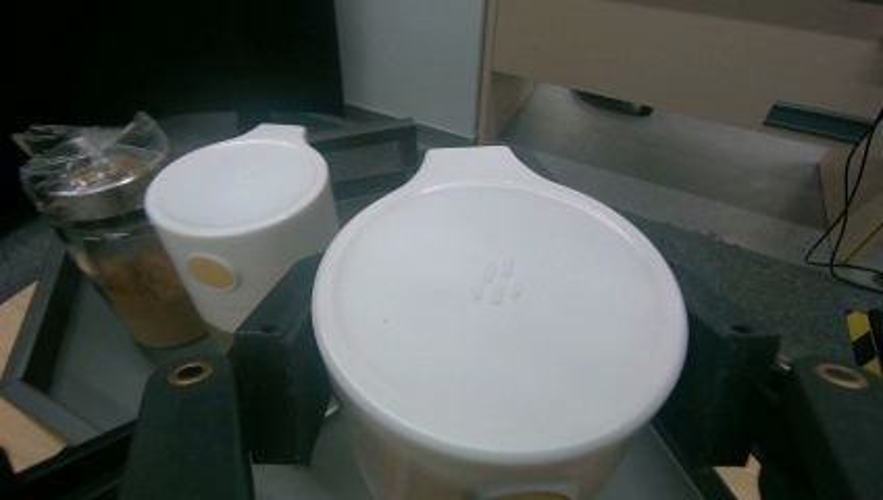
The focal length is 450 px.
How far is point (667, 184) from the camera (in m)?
1.715
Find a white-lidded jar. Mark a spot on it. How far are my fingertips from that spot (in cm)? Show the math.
Where the fingertips would meet: at (476, 276), depth ≈ 11.2 cm
White-lidded jar: at (500, 313), depth ≈ 7.5 cm
Forward = object depth - fingertip depth = 7.5 - 11.2 = -3.7 cm
Right of the fingertips ≈ 0.1 cm
Down from the fingertips ≈ 0.4 cm
Distance = √(forward² + right² + down²) = √((-3.7)² + 0.1² + 0.4²) = 3.7 cm
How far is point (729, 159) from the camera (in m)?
1.838
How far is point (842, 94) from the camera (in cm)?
117.6
